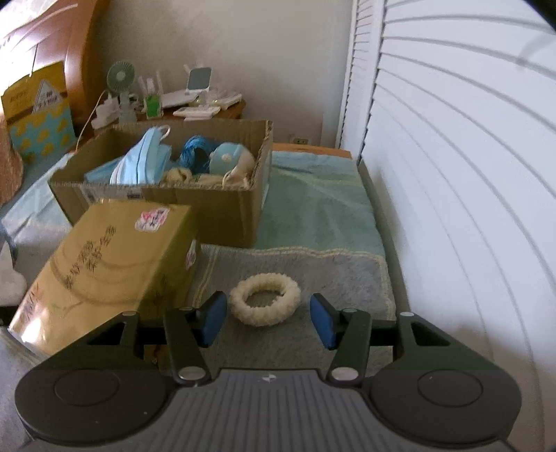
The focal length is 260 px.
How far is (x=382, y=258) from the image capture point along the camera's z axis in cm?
22.0

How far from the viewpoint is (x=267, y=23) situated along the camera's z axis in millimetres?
622

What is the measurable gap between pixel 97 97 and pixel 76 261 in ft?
2.956

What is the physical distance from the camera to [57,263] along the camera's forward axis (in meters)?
0.130

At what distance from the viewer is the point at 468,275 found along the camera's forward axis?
12.2 centimetres

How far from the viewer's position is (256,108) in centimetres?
84.4

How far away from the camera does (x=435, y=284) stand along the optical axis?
0.160 meters

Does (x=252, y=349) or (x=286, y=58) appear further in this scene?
(x=286, y=58)

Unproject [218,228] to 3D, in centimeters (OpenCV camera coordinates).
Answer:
(-4.3, -0.8, 20.7)

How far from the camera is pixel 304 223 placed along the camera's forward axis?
24.6 centimetres

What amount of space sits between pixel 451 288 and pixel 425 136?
130 mm

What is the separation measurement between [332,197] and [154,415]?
269 mm

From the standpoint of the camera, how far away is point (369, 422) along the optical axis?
0.039m

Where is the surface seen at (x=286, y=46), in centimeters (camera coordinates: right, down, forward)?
(5.0, -62.5, 67.4)

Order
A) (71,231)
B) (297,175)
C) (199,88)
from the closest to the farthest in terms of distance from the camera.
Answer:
(71,231) → (297,175) → (199,88)

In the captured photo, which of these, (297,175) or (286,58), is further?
(286,58)

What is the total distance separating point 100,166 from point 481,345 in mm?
381
